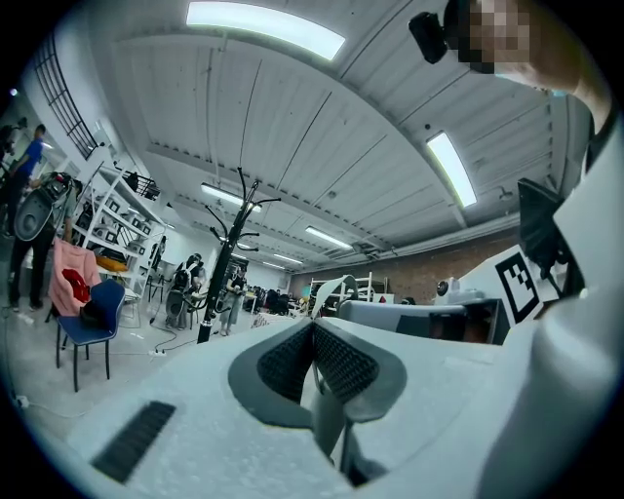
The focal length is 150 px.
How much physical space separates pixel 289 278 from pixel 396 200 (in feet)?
15.46

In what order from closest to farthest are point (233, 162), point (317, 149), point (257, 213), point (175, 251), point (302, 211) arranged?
point (317, 149) < point (233, 162) < point (302, 211) < point (257, 213) < point (175, 251)

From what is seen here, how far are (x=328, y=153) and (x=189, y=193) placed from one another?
371.3 cm

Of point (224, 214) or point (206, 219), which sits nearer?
point (224, 214)

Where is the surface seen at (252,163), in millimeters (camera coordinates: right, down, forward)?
(-956, -1319, 2062)

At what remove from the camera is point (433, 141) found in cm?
91.7

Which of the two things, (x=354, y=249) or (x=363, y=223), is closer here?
(x=363, y=223)

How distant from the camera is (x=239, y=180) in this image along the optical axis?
2.27 meters

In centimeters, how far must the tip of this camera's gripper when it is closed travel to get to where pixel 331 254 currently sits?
468.6

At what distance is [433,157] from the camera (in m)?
1.30

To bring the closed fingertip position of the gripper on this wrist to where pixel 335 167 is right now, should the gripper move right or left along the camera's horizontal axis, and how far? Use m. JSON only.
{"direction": "right", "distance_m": 0.328}

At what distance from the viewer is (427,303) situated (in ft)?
8.15

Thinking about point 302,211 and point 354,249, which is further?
point 354,249

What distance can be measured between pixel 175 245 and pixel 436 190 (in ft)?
25.02

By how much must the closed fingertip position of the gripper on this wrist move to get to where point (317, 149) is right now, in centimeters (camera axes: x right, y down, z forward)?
(5.9, -131.0, 160.0)

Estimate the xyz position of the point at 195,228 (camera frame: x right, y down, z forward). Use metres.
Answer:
(-4.451, -0.669, 4.732)

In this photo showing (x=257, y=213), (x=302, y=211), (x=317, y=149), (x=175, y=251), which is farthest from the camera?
(x=175, y=251)

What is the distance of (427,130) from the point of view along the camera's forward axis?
106.2cm

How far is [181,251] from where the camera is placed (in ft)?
14.79

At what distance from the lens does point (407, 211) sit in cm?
243.4

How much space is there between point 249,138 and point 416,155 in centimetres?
208.1

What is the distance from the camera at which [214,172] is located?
6.875 ft

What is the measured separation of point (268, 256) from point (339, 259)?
2530 mm

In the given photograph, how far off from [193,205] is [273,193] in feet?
9.37

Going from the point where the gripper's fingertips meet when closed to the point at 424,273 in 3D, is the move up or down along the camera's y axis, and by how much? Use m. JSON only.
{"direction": "down", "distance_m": 0.558}

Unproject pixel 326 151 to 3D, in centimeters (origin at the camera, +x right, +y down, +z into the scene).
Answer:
(18.1, -123.3, 171.7)

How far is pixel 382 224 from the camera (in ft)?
9.87
